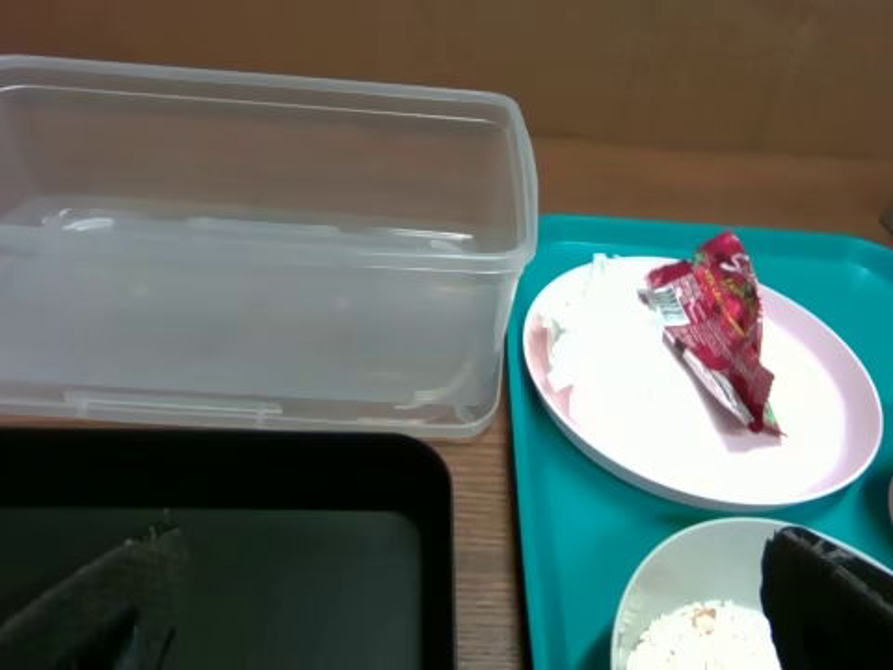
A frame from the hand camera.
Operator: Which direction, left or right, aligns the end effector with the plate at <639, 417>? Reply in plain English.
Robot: For alignment with the plate at <639, 417>, the direction of travel is right.
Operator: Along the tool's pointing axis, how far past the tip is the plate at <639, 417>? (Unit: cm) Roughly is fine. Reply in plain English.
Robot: The gripper's remaining advance to be level with the plate at <639, 417> is 19 cm.
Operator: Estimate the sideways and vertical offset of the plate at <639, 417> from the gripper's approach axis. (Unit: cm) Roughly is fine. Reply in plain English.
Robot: To line the gripper up with the plate at <639, 417> in its own frame, it should move 8 cm right and 10 cm down.
